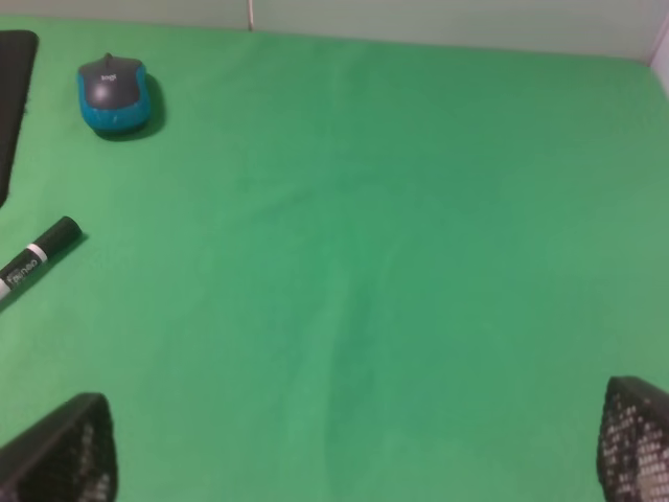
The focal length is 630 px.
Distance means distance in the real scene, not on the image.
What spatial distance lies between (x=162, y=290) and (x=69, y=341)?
6.6 centimetres

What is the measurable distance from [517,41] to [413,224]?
297 millimetres

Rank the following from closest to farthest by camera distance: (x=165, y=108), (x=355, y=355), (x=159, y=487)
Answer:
(x=159, y=487) < (x=355, y=355) < (x=165, y=108)

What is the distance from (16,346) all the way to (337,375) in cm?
20.2

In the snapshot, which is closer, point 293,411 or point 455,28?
point 293,411

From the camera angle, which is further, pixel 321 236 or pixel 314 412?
pixel 321 236

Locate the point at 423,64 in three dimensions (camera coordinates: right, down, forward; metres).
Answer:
(0.088, -0.190, 0.649)

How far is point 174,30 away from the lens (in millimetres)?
653

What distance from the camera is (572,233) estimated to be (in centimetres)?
50.5

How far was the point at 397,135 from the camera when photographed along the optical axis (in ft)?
1.870

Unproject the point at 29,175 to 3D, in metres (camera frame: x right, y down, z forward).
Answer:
(-0.239, -0.060, 0.501)

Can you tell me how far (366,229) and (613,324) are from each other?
0.188 metres

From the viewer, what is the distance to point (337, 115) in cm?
58.2

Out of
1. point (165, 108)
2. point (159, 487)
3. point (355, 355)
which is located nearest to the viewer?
point (159, 487)

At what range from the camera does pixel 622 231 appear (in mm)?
511

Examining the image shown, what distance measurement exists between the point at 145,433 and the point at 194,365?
0.165 feet

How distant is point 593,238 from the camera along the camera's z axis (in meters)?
0.503

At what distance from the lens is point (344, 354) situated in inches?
16.40

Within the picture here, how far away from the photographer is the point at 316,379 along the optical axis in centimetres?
40.3

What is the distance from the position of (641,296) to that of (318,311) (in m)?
0.236

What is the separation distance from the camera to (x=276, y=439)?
14.74 inches

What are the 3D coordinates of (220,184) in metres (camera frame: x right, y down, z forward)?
(-0.094, -0.054, 0.512)

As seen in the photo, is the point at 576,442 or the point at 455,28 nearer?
the point at 576,442
